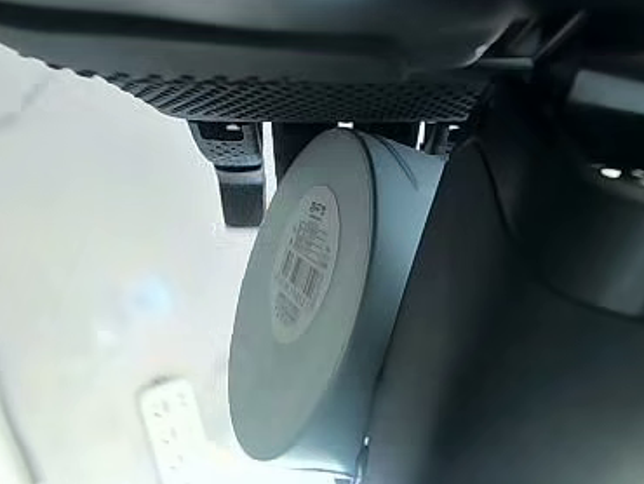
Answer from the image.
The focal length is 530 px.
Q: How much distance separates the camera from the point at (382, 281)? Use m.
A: 0.086 m
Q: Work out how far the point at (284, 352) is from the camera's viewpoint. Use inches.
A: 4.1 in
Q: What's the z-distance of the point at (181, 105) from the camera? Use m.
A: 0.094 m
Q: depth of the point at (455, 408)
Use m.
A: 0.068 m
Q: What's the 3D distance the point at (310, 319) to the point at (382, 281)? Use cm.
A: 1.9 cm
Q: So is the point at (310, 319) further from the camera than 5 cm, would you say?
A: yes
